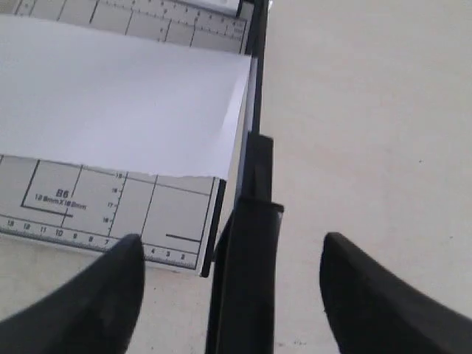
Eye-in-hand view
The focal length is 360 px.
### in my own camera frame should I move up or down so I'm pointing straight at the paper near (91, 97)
Up.

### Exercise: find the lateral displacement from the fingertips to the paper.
Left 102 millimeters.

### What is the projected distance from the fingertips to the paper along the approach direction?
Approx. 164 millimeters.

